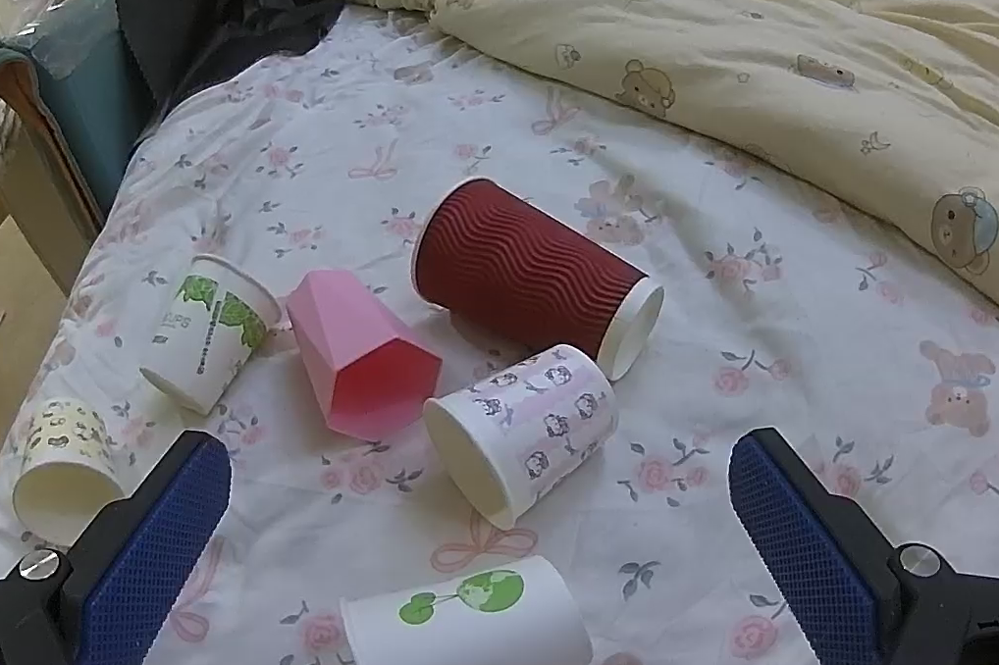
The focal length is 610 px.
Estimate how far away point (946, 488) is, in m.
0.215
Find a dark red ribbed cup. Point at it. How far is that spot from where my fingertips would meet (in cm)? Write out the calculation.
Where the fingertips would meet: pixel (486, 430), depth ≈ 12.9 cm
Dark red ribbed cup: pixel (492, 259), depth ≈ 32.3 cm
Ahead = object depth − fingertip depth = 32.3 − 12.9 = 19.4 cm
Right of the fingertips ≈ 0.5 cm
Down from the fingertips ≈ -3.9 cm
Straight-line distance = √(ahead² + right² + down²) = √(19.4² + 0.5² + (-3.9)²) = 19.8 cm
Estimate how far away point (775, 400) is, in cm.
28.7
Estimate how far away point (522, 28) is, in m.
0.587
